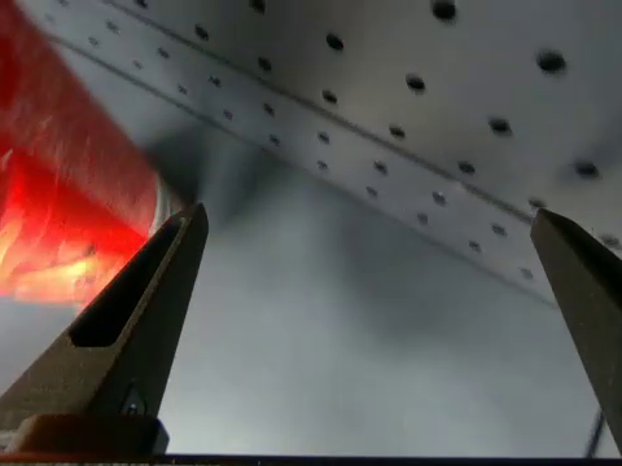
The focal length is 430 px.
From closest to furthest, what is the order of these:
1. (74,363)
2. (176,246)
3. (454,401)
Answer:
(74,363)
(176,246)
(454,401)

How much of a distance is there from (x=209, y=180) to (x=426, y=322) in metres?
0.13

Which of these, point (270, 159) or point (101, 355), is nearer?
point (101, 355)

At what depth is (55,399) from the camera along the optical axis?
6.8cm

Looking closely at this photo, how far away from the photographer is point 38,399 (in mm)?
68

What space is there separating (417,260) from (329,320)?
5.4cm

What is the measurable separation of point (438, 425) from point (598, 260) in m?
0.13

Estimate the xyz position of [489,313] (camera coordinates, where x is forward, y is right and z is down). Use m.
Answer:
(0.205, 0.089, 0.041)

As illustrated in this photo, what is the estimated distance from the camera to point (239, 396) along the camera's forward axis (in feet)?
0.64

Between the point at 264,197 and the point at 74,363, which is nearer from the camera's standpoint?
the point at 74,363

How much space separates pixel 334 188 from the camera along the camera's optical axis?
22.5cm

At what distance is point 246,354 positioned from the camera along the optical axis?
199mm

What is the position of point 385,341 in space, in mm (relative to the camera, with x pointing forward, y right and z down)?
(201, 36, 52)

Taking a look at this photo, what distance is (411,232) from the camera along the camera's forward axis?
0.715 ft

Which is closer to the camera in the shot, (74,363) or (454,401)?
(74,363)

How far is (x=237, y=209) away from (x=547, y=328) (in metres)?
0.17

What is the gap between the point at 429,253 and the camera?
0.703 ft

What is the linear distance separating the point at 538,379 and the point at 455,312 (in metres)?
0.05

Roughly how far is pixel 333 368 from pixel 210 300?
0.07 meters

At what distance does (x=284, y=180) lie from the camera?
8.90 inches

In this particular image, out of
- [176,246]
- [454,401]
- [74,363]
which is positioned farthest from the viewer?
[454,401]

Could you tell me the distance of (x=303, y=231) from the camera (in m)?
0.22

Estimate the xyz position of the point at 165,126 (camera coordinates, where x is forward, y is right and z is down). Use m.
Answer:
(0.235, -0.079, -0.058)
